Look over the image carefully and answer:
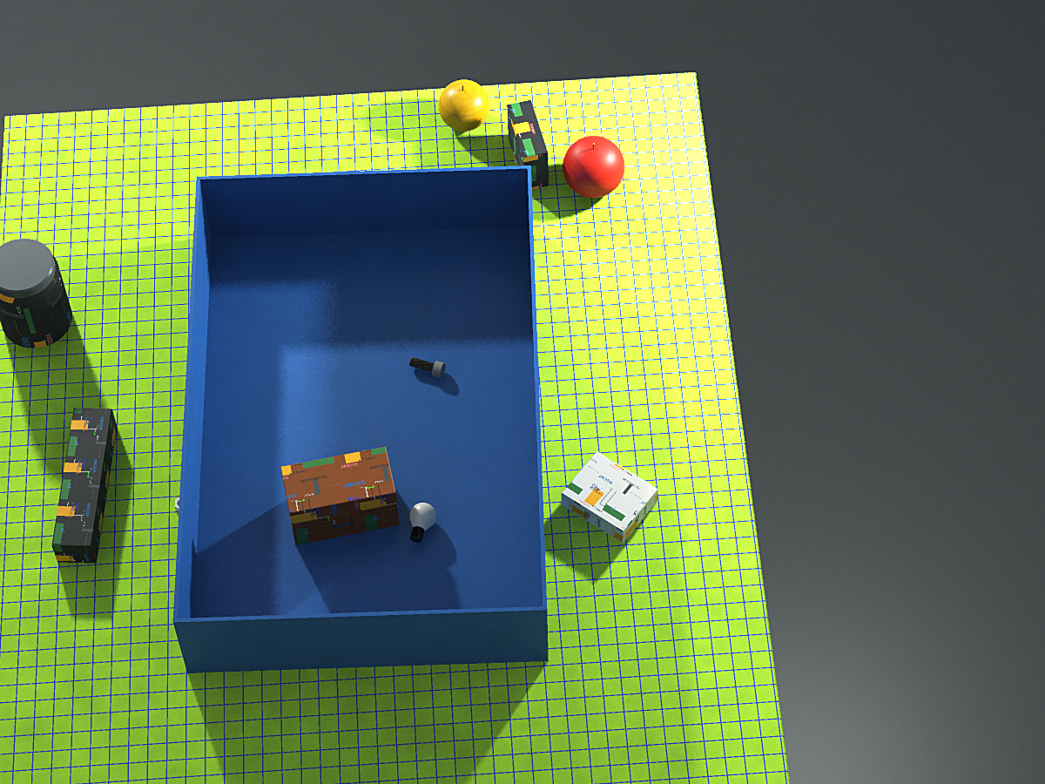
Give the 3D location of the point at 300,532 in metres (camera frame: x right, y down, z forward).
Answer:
(-0.251, 0.159, 2.921)

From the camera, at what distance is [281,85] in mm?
4498

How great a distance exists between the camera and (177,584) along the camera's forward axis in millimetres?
2785

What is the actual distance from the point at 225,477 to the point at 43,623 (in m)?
0.268

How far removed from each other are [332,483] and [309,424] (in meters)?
0.149

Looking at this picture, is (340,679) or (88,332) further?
(88,332)

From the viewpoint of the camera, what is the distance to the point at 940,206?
432.8 centimetres

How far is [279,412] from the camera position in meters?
3.041

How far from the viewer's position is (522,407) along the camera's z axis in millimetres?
3038

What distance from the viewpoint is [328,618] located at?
9.058 feet

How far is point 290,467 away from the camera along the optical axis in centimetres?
291.3

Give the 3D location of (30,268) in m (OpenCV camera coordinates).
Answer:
(-0.574, -0.144, 3.019)

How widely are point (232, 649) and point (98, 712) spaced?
167mm

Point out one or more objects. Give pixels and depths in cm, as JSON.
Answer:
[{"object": "box", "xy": [84, 485], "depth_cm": 294.7}]

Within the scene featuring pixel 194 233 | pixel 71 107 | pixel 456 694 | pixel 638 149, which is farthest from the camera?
pixel 71 107

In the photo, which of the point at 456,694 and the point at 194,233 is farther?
the point at 194,233

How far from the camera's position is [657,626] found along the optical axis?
9.449 feet

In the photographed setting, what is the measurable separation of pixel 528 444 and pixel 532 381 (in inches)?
3.44
